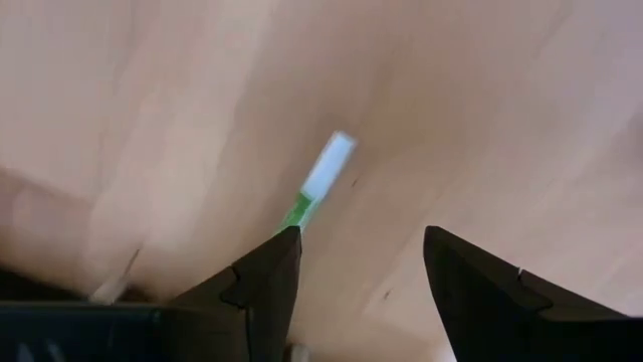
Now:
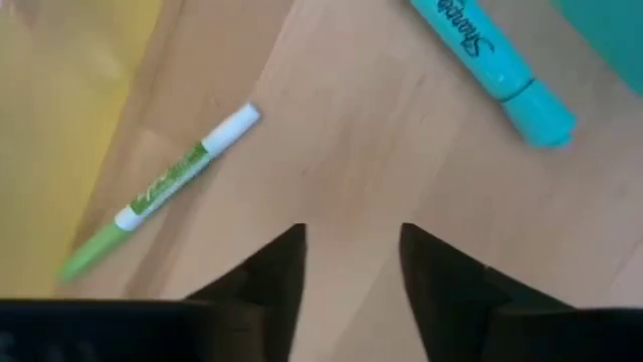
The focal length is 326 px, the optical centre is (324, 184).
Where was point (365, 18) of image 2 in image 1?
out of view
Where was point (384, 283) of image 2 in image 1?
[262, 64]
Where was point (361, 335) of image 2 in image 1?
[242, 135]
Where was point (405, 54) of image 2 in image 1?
out of view
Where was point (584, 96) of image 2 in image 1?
out of view
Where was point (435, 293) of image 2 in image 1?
on the gripper
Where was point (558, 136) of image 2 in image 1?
out of view
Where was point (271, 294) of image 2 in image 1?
on the gripper
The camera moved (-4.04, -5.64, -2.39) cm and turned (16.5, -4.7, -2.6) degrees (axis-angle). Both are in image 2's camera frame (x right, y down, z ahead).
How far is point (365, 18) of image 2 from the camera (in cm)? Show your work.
Match in image 1: out of view, so can't triangulate
Depth by eye: about 14.5 cm
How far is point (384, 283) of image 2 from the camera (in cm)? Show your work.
Match in image 1: (262, 64)
Lens distortion: small
With the camera's turn undone = (262, 64) rotated by (-16.5, 4.7, 2.6) degrees = (295, 162)
Parallax in y = 162 - 283 = -121 px
Pixels from centre = 162 - 184 = -22 px
Depth = (focal length * move down - pixels from centre * move ahead) / parallax = (326 * (-5.64) - (-22) * (-2.39)) / (-121) = (-1838.64 - 52.58) / (-121) = -1891.22 / (-121) = 15.6 cm
